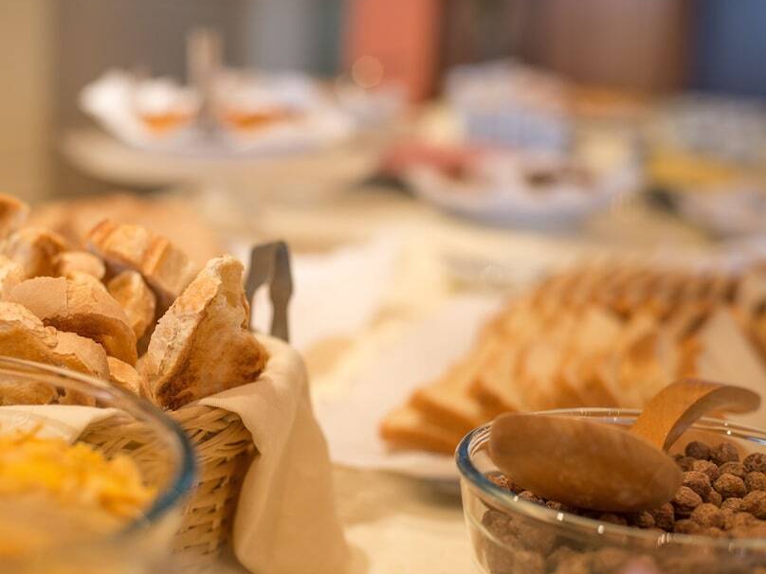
Guess how far the spot at pixel [181, 475] is from the lens. Tell me briefly.
Answer: The z-distance from the camera to the spot at pixel [181, 475] is 0.772 meters.
Guess how far the bread crust at [79, 312] is from the lens. Tell me briefly.
Answer: The z-distance from the camera to the bread crust at [79, 312] is 0.947 meters.
Guess how far the torn bread piece at [204, 340] is from the lens. Tell me briefly.
Answer: The z-distance from the camera to the torn bread piece at [204, 340] is 0.954 meters.
Guess how far the napkin draped over basket at [257, 477] is from the lens. Tell me briefly.
Answer: The z-distance from the camera to the napkin draped over basket at [257, 477] is 0.987 meters.
Guess how far the spot at pixel [105, 403] is from the lens. Tell me briefly.
Answer: The z-distance from the camera to the spot at pixel [105, 403] is 0.856 meters.
Guess how far the spot at pixel [292, 484] is from the lens. Tell me briefly.
Answer: The z-distance from the camera to the spot at pixel [292, 484] is 1.018 meters.
